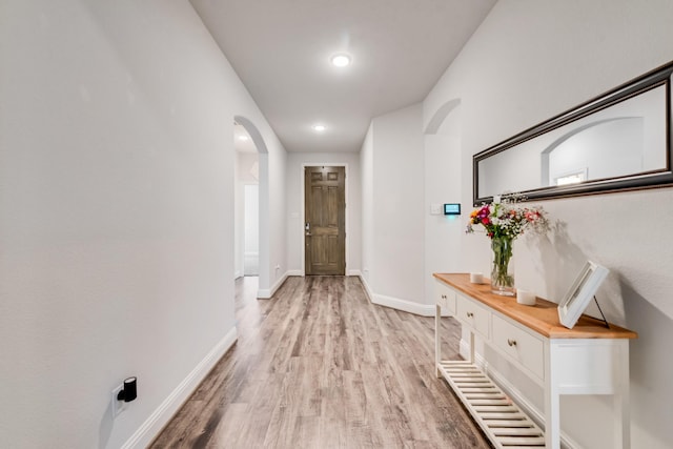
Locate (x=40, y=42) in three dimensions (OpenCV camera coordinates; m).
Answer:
(-0.96, -0.59, 0.95)

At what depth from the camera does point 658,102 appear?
98cm

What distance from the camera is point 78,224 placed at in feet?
3.55

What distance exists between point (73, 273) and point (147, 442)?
3.31 ft

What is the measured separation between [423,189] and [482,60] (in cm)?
166

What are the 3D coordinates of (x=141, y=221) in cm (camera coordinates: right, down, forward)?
(-96, -2, 144)

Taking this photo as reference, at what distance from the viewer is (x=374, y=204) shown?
4.11m

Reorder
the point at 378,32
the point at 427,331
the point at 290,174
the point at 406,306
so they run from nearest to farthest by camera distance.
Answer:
the point at 378,32, the point at 427,331, the point at 406,306, the point at 290,174

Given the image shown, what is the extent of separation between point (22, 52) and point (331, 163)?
5.47m

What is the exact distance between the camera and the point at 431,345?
274cm

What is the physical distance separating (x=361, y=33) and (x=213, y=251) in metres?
2.07

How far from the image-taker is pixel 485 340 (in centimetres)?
150

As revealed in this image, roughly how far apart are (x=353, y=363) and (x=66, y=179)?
2.17 metres

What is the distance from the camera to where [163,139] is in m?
1.64

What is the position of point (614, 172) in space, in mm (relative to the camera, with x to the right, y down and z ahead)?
(1085, -201, 1135)

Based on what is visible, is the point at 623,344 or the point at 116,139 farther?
the point at 116,139

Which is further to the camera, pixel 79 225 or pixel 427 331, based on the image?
pixel 427 331

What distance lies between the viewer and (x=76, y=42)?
42.4 inches

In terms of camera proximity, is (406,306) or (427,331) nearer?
(427,331)

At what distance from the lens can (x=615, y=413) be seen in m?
1.04

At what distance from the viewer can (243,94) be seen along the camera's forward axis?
3113 mm

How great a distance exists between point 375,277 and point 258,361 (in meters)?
2.15

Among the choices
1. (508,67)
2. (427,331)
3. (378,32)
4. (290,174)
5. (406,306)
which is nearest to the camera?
(508,67)
